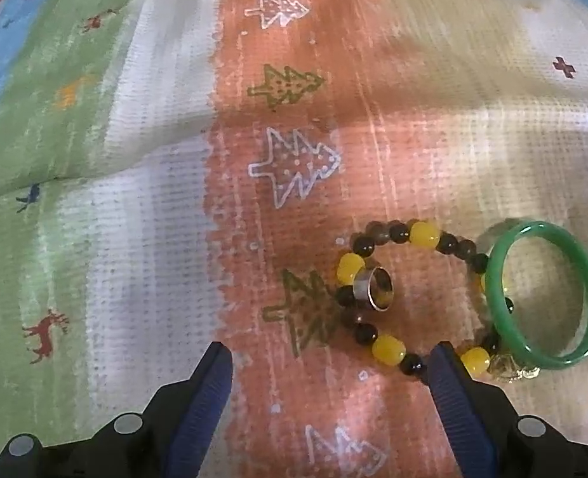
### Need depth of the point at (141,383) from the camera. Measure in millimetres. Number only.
155

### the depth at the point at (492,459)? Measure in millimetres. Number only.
63

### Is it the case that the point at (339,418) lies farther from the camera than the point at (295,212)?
No

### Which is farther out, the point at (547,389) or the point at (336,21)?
point at (336,21)

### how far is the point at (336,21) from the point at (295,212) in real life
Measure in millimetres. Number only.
138

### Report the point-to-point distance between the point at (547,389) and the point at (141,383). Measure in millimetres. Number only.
186

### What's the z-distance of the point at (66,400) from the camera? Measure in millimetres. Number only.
153

